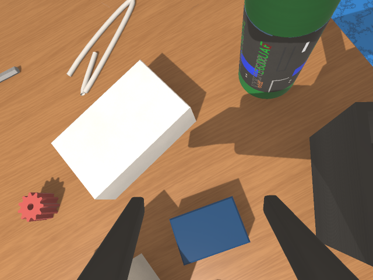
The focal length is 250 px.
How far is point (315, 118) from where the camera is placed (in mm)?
218

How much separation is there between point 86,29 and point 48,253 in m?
0.230

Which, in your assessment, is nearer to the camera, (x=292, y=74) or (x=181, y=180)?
(x=292, y=74)

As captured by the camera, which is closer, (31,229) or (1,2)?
(31,229)

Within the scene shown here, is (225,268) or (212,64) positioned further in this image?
(212,64)

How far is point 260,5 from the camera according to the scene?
132mm

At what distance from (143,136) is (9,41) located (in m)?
0.224

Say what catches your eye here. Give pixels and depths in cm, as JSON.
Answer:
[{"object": "box", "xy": [123, 132], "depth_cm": 20.1}, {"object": "bottle", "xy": [279, 42], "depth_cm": 14.8}, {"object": "block", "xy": [209, 230], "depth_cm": 18.9}, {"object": "gear", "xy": [38, 206], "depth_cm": 21.6}]

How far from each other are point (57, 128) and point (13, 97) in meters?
0.069

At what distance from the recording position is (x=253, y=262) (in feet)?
0.657

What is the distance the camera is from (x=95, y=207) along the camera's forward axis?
231 millimetres

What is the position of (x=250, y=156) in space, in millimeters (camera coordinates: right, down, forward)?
(56, 14, 219)

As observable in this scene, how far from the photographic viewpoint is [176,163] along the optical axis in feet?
0.749

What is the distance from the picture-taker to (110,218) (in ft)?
0.743

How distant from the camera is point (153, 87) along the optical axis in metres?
0.206

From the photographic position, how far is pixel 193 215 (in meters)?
0.193

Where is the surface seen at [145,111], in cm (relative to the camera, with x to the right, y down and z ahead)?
(-3.3, -2.3, 20.2)
